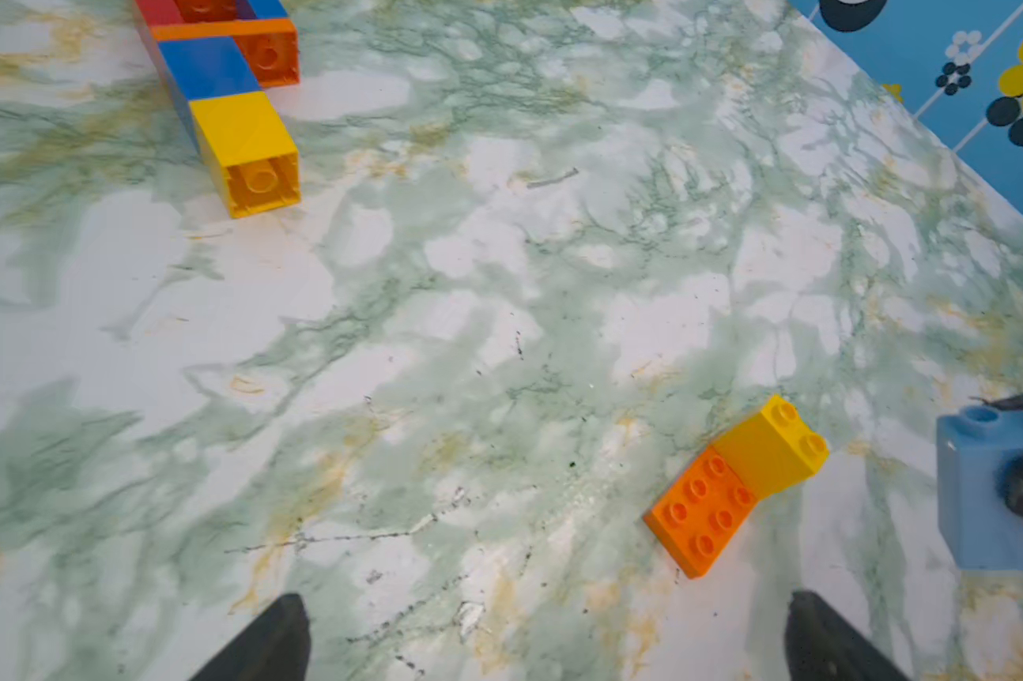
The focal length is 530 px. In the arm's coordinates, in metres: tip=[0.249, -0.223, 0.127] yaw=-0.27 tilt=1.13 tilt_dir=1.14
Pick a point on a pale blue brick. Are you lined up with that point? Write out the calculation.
Pale blue brick: at (994, 491)
Spot straight below the gripper: (431, 675)
Gap right in the picture ≈ 0.130 m
Gap up in the picture ≈ 0.033 m
Picture right, in the arm's axes = (cos(yaw), sin(yaw)) = (cos(-0.27), sin(-0.27)) = (0.964, -0.267)
Picture up, in the arm's axes = (-sin(yaw), cos(yaw)) = (0.267, 0.964)
Move = gap right * picture right + gap up * picture up = 0.130 * (0.964, -0.267) + 0.033 * (0.267, 0.964) = (0.134, -0.003) m
Target = tip + move = (0.249, -0.223) + (0.134, -0.003) = (0.383, -0.226) m
Distance to move = sqrt(0.134^2 + (-0.003)^2) = 0.134 m
Lined up (within 0.02 m)? 0.134 >= 0.02, so no
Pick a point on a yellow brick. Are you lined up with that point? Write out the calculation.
Yellow brick: at (773, 451)
Spot straight below the gripper: (431, 675)
Gap right in the picture ≈ 0.133 m
Gap up in the picture ≈ 0.077 m
Picture right, in the arm's axes = (cos(yaw), sin(yaw)) = (cos(-0.27), sin(-0.27)) = (0.964, -0.267)
Picture up, in the arm's axes = (-sin(yaw), cos(yaw)) = (0.267, 0.964)
Move = gap right * picture right + gap up * picture up = 0.133 * (0.964, -0.267) + 0.077 * (0.267, 0.964) = (0.149, 0.039) m
Target = tip + move = (0.249, -0.223) + (0.149, 0.039) = (0.398, -0.184) m
Distance to move = sqrt(0.149^2 + 0.039^2) = 0.154 m
Lined up (within 0.02 m)? 0.154 >= 0.02, so no
